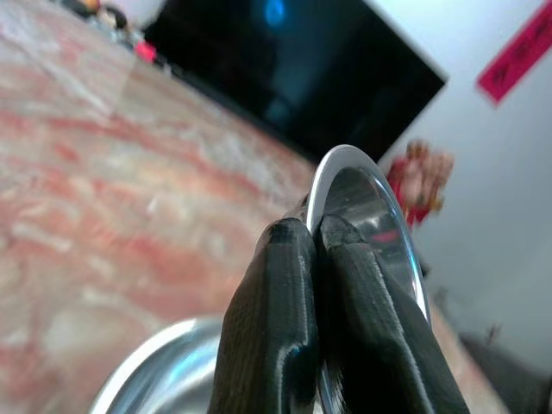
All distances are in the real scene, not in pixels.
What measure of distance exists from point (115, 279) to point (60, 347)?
0.201 ft

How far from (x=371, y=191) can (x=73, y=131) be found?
1.045ft

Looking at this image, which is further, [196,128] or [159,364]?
[196,128]

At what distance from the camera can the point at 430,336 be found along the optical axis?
62 millimetres

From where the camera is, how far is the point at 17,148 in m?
0.280

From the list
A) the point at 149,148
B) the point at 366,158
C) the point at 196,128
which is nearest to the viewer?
the point at 366,158

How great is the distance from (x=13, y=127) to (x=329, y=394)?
13.72 inches

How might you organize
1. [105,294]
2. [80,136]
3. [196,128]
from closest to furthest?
[105,294] → [80,136] → [196,128]

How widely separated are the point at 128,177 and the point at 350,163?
0.884 ft

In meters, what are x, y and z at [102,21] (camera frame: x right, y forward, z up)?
(-0.619, 1.193, 0.655)

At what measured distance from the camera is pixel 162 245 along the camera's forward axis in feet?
0.973

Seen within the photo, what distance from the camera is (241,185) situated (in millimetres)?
520

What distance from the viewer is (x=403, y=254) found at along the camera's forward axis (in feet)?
0.603

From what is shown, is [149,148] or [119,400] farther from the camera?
[149,148]

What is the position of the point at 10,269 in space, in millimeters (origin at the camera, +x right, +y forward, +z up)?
(-155, 198, -34)

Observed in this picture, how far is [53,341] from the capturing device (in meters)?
0.181

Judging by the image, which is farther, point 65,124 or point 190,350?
point 65,124

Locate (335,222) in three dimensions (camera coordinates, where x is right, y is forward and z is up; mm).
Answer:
(15, 95, -4)

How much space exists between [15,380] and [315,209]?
0.163 m

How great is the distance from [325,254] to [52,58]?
539mm

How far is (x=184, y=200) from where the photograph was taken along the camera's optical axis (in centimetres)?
37.8

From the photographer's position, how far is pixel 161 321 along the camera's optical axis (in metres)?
0.235

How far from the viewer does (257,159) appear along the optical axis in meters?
0.679
